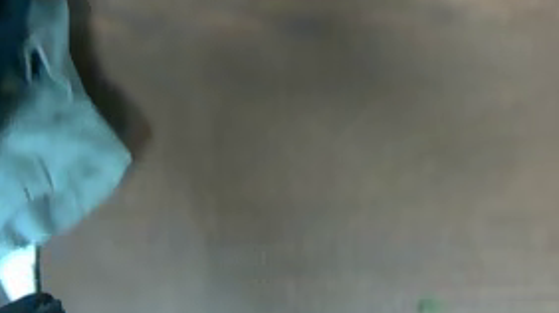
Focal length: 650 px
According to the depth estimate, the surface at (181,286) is 0.32 m from the camera.
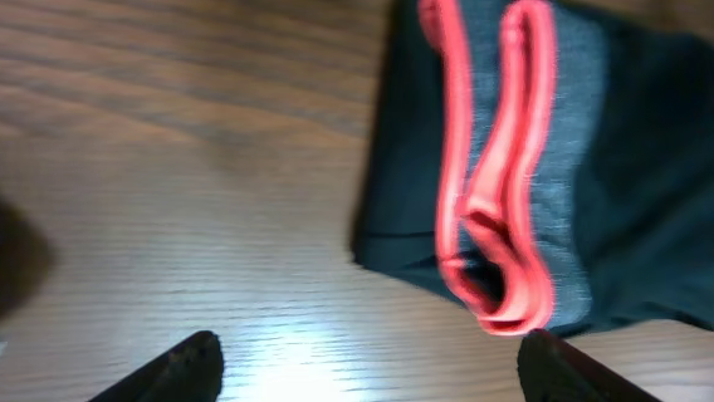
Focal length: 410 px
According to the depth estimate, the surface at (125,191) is 0.20 m from the camera.
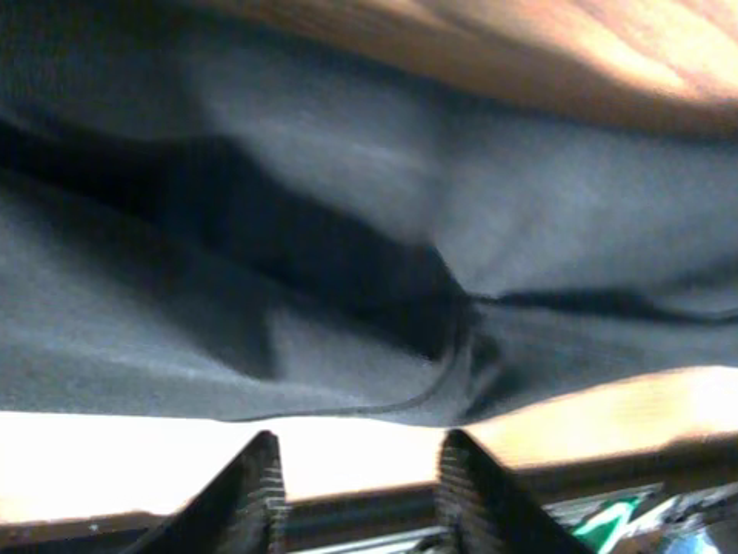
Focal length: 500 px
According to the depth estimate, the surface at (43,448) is 0.14 m from the camera.
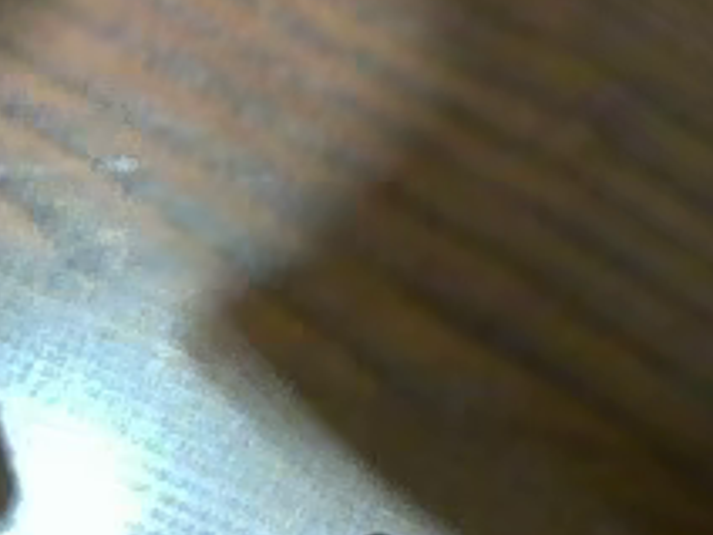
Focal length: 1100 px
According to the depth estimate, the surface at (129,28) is 0.23 m from the camera.
